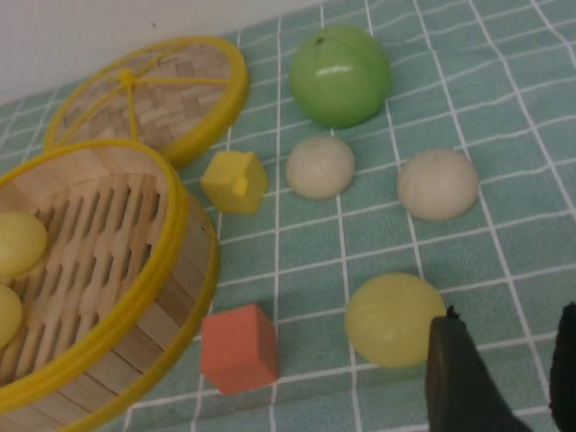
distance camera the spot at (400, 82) Around 46.8 centimeters.
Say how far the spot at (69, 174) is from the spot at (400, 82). Around 29.7 centimeters.
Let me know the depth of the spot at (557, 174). Around 35.3 centimeters.
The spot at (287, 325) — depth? Around 35.2 centimeters.
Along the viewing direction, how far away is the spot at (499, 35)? Around 46.0 centimeters.
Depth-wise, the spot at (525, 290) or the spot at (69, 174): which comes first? The spot at (525, 290).
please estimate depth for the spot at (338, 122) Around 44.1 centimeters.
